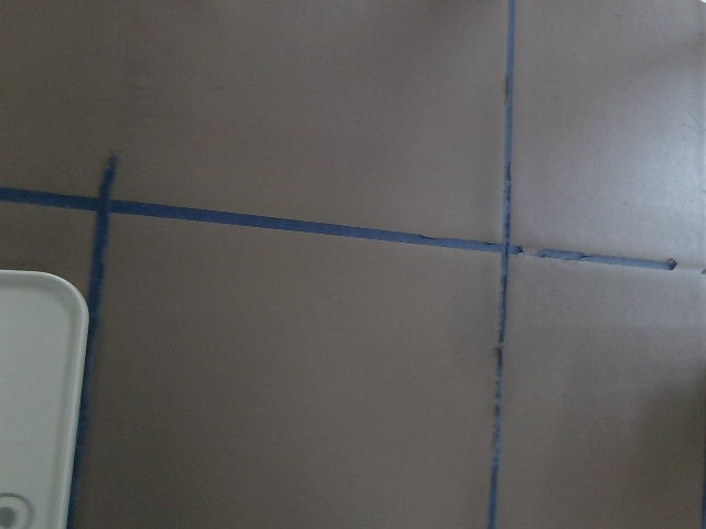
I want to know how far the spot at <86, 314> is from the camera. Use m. Approx. 0.373 m.
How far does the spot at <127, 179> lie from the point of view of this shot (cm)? Approx. 39.6 cm.
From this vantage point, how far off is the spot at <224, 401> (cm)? Approx. 42.2 cm.
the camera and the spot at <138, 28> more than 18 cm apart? Yes.
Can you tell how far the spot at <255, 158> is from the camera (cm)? Approx. 44.2 cm.
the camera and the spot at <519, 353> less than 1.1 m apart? Yes.
